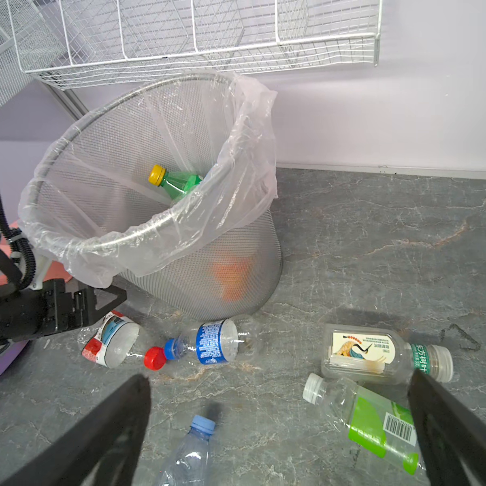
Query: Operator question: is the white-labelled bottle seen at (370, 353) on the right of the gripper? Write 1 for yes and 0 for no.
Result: 1
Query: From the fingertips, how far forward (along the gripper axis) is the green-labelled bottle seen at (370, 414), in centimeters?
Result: 12.9 cm.
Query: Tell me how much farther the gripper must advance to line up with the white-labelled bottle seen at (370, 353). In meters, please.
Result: 0.181 m.
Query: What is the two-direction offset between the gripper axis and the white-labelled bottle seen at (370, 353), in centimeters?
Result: 11.8 cm right / 19.3 cm down.
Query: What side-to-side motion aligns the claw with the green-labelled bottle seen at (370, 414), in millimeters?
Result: 107 mm right.
